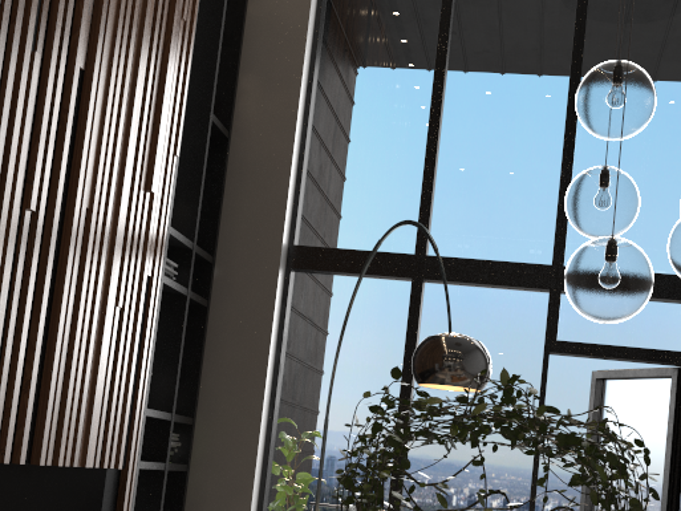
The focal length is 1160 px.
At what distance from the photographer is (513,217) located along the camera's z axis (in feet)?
24.4

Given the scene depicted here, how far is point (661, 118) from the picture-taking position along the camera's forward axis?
740 centimetres

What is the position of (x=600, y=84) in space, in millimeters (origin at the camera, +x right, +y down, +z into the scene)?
(766, -501, 3486)

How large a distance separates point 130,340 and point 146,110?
3.58 ft

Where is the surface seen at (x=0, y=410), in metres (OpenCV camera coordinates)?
(-1.25, 0.57, 4.24)

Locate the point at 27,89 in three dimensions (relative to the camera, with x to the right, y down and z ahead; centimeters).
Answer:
(-115, -60, 430)

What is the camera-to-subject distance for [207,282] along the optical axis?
7.35 metres

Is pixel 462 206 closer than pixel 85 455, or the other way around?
pixel 85 455

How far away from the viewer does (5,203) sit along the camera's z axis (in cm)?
416

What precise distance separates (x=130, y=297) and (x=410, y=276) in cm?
234

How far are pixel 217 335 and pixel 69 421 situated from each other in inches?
97.6

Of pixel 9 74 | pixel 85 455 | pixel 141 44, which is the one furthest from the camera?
pixel 141 44

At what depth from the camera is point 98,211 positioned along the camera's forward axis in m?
5.03

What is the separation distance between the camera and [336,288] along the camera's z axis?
24.7ft

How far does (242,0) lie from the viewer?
25.2 ft

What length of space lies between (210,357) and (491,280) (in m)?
1.83

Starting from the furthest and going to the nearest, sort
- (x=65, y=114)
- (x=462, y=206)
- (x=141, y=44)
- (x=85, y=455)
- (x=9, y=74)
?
(x=462, y=206)
(x=141, y=44)
(x=85, y=455)
(x=65, y=114)
(x=9, y=74)

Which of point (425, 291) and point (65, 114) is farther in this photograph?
point (425, 291)

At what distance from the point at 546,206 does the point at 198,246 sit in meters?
2.22

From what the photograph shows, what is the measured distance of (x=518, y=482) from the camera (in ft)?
23.3

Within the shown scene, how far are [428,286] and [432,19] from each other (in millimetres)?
1774

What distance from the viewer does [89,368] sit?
5.02 m

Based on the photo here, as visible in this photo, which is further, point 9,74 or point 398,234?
point 398,234
